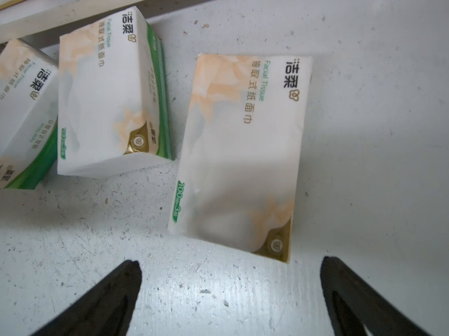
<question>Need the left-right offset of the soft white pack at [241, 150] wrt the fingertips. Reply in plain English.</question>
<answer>It's 0.4 in to the right.</answer>
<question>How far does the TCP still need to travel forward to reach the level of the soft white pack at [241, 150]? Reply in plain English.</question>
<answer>The soft white pack at [241, 150] is 2.6 in ahead.</answer>
